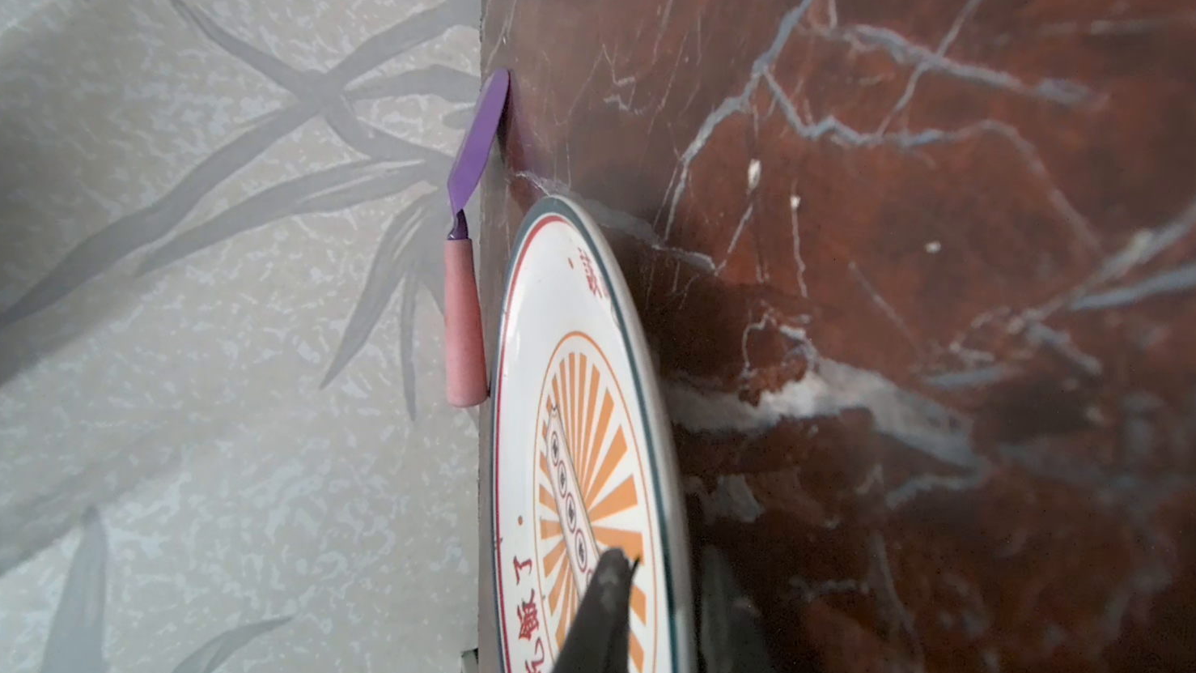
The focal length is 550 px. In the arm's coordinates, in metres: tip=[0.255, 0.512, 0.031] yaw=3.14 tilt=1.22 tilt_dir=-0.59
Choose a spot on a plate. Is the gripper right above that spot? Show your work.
Plate: at (587, 485)
Going straight down, the gripper lands at: (744, 554)
Gap right in the picture: about -0.069 m
Gap up in the picture: about -0.005 m, ignoring height (the point only appears above the landing spot because of the viewpoint)
Picture right, in the arm's axes = (cos(yaw), sin(yaw)) = (cos(3.14), sin(3.14)) = (-1.000, 0.002)
Picture up, in the arm's axes = (-sin(yaw), cos(yaw)) = (-0.002, -1.000)
Move = gap right * picture right + gap up * picture up = -0.069 * (-1.000, 0.002) + (-0.005) * (-0.002, -1.000) = (0.069, 0.005) m
Target = tip + move = (0.255, 0.512) + (0.069, 0.005) = (0.324, 0.517) m
Length of the move = sqrt(0.069^2 + 0.005^2) = 0.069 m
Lined up (within 0.02 m)? 0.069 >= 0.02, so no
